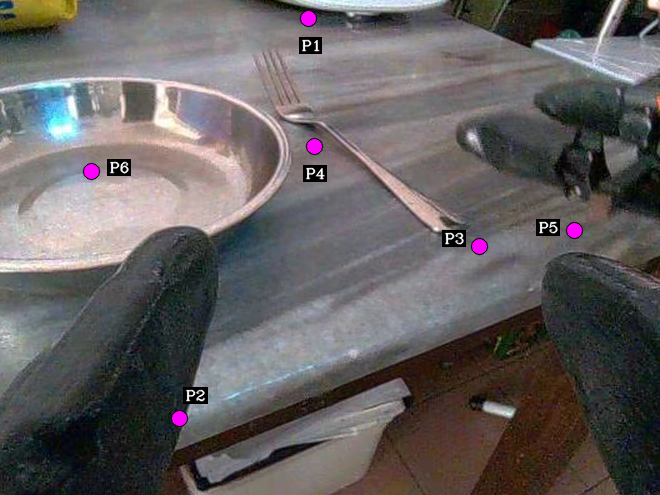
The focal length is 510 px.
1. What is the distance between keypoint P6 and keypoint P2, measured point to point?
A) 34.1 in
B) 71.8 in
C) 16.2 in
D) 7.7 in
D)
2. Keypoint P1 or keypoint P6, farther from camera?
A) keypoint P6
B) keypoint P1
B)
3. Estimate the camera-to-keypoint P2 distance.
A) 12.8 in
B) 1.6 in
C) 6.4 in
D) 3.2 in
D)
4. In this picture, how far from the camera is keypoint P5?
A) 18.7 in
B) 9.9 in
B)
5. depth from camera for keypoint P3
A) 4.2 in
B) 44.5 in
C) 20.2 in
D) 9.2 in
D)
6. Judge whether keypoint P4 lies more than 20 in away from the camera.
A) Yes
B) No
B)
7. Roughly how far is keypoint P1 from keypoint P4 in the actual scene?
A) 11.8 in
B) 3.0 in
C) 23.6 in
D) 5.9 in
A)
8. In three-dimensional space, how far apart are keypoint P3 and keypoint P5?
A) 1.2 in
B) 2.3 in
B)
